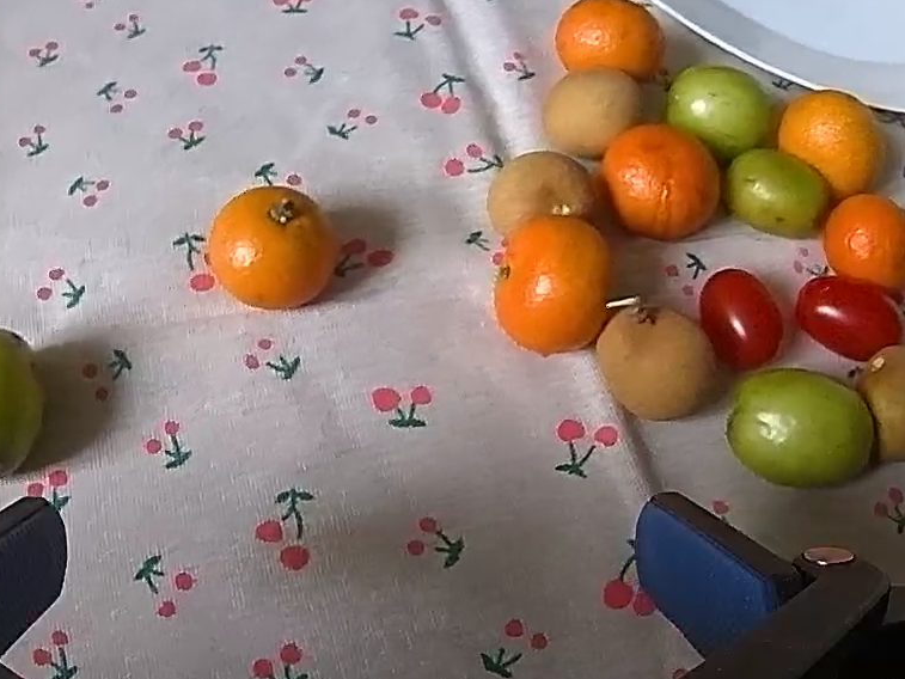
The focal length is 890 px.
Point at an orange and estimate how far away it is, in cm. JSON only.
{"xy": [660, 178], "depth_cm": 22.0}
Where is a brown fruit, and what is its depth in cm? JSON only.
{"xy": [653, 356], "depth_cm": 19.2}
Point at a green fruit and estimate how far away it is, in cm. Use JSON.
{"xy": [800, 426], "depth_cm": 18.0}
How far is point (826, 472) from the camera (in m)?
0.180
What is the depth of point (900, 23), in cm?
29.0
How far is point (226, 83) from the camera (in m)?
0.271
